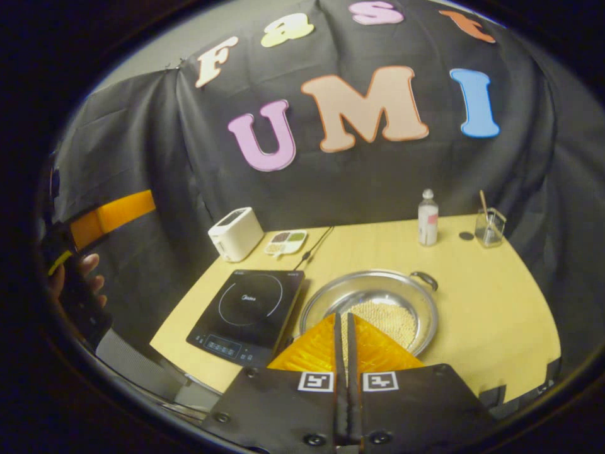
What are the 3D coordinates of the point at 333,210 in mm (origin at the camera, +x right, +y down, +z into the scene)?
(119, -75, 789)

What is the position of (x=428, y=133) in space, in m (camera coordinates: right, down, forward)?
(0.392, -0.357, 0.504)

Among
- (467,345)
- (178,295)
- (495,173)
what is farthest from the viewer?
(178,295)

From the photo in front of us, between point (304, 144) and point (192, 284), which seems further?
point (192, 284)

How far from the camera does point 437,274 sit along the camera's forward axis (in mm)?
434

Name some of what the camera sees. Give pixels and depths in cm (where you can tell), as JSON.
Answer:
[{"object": "clear bottle", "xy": [428, 217]}, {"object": "stick", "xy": [483, 201], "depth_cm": 46.3}, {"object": "wooden table", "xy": [498, 315], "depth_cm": 24.0}, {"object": "black cable", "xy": [307, 255]}, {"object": "small divided dish", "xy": [286, 239], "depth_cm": 82.0}, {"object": "white toaster", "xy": [236, 234], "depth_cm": 74.8}]

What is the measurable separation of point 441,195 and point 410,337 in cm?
57.5

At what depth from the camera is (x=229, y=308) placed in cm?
48.8

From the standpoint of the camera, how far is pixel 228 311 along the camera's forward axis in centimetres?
47.3

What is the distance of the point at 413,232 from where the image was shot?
0.639 metres

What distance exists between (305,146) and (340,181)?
0.193 metres

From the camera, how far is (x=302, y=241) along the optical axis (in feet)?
2.515

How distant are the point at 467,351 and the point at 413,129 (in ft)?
2.349

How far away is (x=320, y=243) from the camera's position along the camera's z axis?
0.759 metres

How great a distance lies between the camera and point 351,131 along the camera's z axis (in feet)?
1.944

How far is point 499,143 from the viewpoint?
0.394 meters

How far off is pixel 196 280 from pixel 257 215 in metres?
0.492

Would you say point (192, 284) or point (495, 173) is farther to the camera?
point (192, 284)
